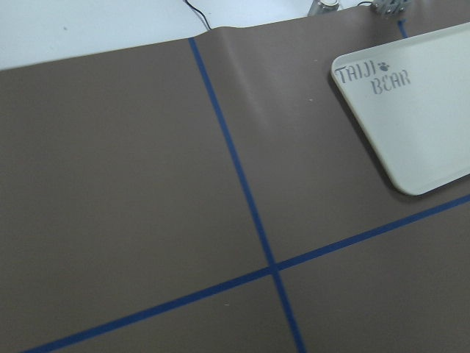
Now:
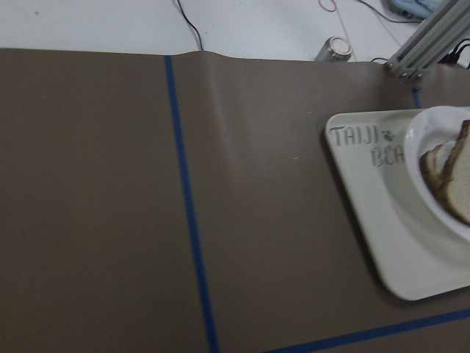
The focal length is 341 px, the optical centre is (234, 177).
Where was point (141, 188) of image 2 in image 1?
[197, 145]
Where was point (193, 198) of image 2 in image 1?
[238, 145]
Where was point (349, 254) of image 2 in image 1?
[367, 166]
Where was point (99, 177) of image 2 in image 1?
[163, 143]
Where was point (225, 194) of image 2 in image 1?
[262, 138]
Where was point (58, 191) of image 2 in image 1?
[136, 159]
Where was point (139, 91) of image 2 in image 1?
[175, 70]
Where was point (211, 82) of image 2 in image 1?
[230, 51]
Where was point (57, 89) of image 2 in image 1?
[112, 81]
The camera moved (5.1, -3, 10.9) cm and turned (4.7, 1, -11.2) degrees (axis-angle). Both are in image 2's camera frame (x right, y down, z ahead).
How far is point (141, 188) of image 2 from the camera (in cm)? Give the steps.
In image 1: (197, 145)
Lens distortion: small
Without the rotation = (197, 145) rotated by (-4.7, -1, 11.2) degrees = (195, 166)
Disparity in x = 195 - 141 = 54 px
Pixels from centre = 195 - 234 = -39 px
Depth = (focal length · move right - pixels from centre · move ahead) / disparity = (341 · 5.1 - (-39) · 10.9) / 54 = (1739.1 - (-425.1)) / 54 = 2164.2 / 54 = 40.1 cm
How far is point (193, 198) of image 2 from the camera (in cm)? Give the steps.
In image 1: (238, 145)
Lens distortion: small
Without the rotation = (238, 145) rotated by (-4.7, -1, 11.2) degrees = (235, 174)
Disparity in x = 235 - 193 = 42 px
Pixels from centre = 235 - 234 = 1 px
Depth = (focal length · move right - pixels from centre · move ahead) / disparity = (341 · 5.1 - 1 · 10.9) / 42 = (1739.1 - 10.9) / 42 = 1728.2 / 42 = 41.1 cm
